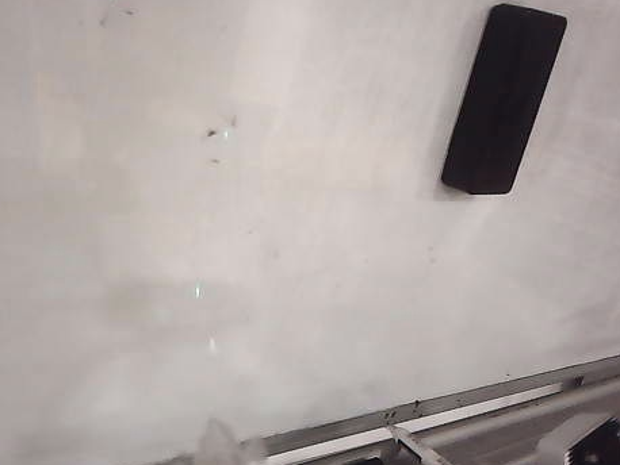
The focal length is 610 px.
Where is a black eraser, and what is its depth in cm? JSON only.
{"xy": [505, 100], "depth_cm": 41.1}
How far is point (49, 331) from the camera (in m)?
0.324
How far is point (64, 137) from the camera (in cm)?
28.5
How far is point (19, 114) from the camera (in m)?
0.271
